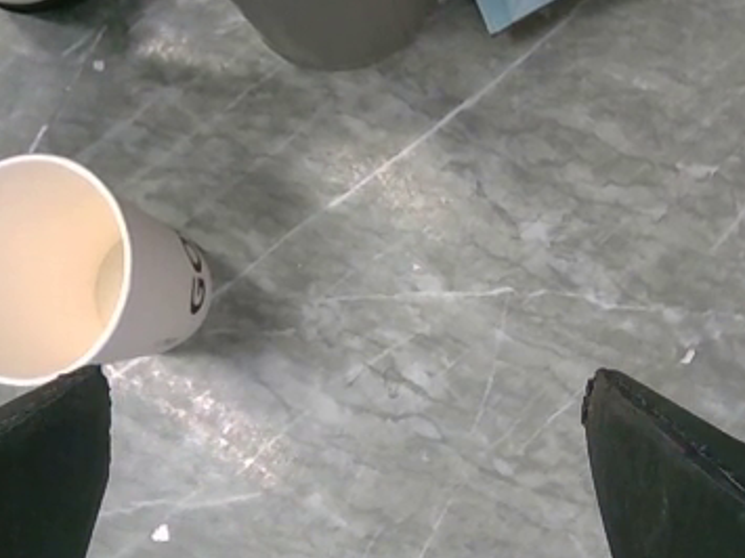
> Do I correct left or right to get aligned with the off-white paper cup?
To line up with the off-white paper cup, the gripper must shift left.
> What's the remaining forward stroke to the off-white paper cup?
Along the tool axis, the off-white paper cup sits beyond the tool tip by 16.1 cm.
